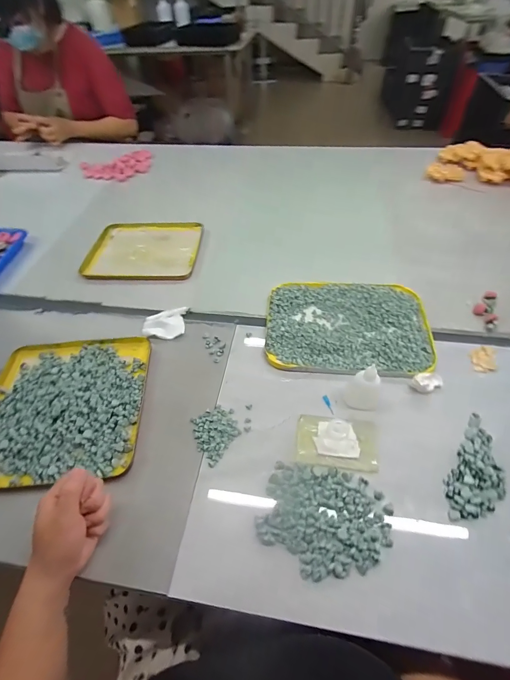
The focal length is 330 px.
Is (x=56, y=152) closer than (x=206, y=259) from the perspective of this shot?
No

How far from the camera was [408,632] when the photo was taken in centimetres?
34.6

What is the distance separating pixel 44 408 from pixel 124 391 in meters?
0.113

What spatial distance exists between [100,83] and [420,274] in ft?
4.202

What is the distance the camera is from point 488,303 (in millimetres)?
601

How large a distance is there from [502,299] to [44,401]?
0.815 metres

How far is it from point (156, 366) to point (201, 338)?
0.308 ft

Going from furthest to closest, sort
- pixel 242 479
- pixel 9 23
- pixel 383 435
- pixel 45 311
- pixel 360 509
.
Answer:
pixel 9 23, pixel 45 311, pixel 383 435, pixel 242 479, pixel 360 509

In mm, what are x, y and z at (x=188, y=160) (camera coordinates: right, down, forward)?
(-184, -500, 912)

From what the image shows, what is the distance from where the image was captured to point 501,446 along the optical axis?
42.8 centimetres

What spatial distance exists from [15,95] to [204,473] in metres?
1.584

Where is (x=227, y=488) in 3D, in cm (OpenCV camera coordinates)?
(-3.6, 19.3, 42.4)

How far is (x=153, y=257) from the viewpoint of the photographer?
744 mm

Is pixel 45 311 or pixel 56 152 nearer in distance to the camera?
pixel 45 311

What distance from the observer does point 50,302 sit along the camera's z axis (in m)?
0.686

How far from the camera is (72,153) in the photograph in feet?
3.778

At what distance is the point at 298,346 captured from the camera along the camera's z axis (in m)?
0.554

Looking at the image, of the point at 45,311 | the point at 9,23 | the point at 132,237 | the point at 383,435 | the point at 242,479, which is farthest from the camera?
the point at 9,23

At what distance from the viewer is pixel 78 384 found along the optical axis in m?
0.512

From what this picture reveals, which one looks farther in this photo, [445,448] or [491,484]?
[445,448]

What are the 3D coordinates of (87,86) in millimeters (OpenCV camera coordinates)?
(-604, -912, 1179)

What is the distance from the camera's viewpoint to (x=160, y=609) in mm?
460

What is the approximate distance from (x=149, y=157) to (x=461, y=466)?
4.040 ft
